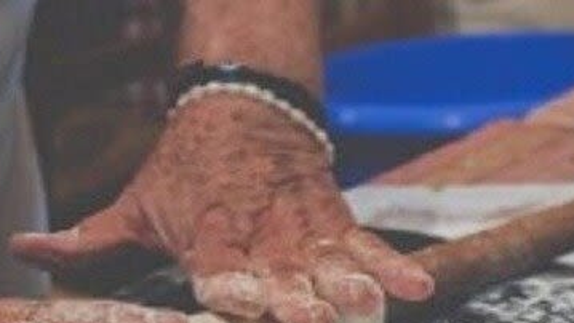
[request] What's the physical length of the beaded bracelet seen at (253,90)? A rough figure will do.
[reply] 75mm
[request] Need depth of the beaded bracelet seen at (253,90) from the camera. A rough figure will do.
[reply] 1124mm
